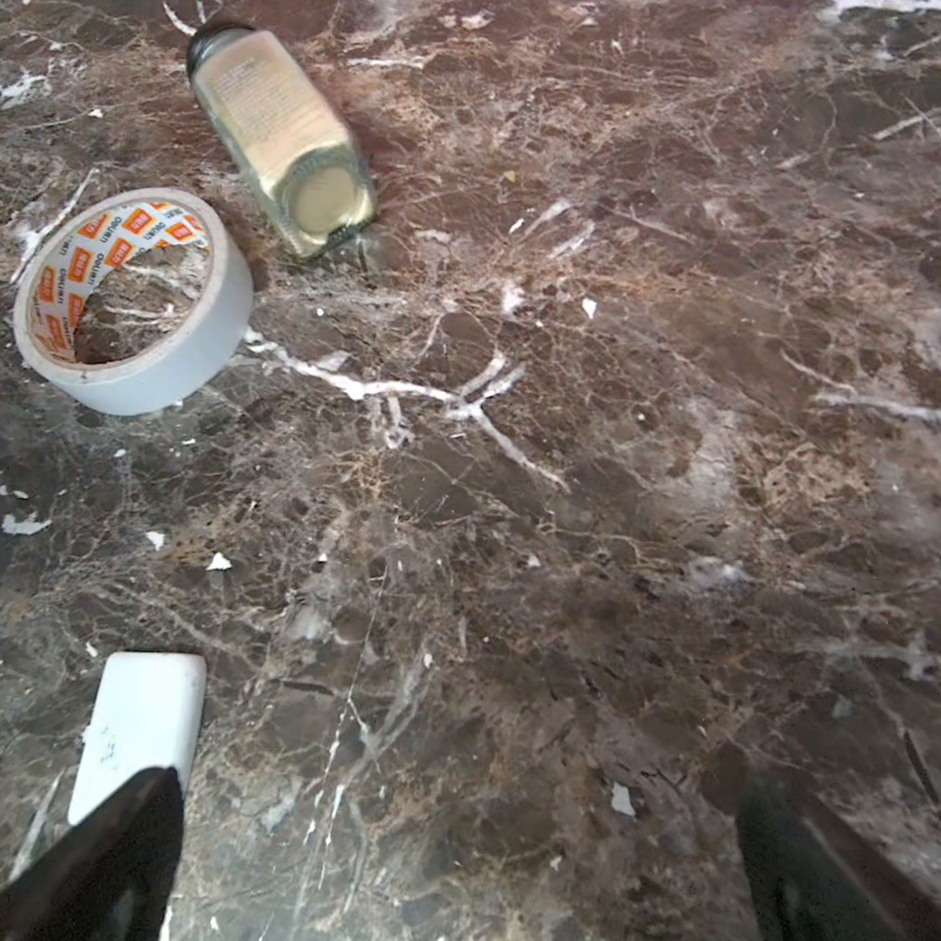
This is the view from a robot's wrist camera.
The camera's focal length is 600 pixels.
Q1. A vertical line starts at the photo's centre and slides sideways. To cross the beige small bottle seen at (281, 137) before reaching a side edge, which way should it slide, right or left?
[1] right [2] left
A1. [2]

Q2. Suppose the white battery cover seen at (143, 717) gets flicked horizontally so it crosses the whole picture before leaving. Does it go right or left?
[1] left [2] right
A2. [2]

